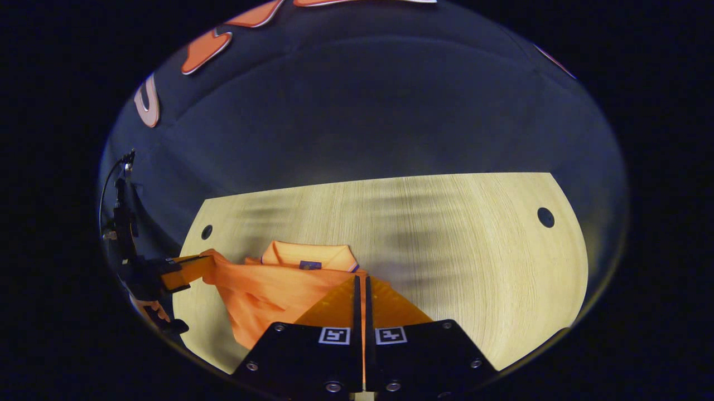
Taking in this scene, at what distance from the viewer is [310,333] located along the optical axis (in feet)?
0.201

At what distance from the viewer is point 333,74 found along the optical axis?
0.157 m

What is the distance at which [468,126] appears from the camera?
221 mm

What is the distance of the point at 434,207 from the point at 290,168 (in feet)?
1.005

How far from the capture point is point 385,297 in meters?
0.107

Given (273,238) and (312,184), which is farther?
(312,184)

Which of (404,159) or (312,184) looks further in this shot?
(312,184)

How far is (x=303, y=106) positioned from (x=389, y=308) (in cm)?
27.4

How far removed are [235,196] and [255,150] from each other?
11.75 inches

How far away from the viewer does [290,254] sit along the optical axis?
306mm

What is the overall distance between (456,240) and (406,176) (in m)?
0.189

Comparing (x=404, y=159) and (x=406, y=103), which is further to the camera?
(x=404, y=159)

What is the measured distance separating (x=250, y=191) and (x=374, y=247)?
39.4 cm

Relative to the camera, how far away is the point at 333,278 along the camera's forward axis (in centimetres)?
25.5

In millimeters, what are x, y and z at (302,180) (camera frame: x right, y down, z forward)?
(-128, -66, 397)

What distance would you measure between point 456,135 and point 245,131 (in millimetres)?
359

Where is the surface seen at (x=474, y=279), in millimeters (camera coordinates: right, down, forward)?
(185, 133, 212)

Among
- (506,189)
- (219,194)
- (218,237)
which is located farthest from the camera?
(219,194)

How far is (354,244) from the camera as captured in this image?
0.304m

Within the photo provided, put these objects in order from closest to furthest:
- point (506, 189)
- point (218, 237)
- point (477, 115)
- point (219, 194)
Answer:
point (477, 115)
point (506, 189)
point (218, 237)
point (219, 194)

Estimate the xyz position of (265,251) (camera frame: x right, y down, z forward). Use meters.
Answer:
(-0.182, 0.105, 0.311)

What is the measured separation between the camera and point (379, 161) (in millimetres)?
332

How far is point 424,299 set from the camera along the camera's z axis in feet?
0.702
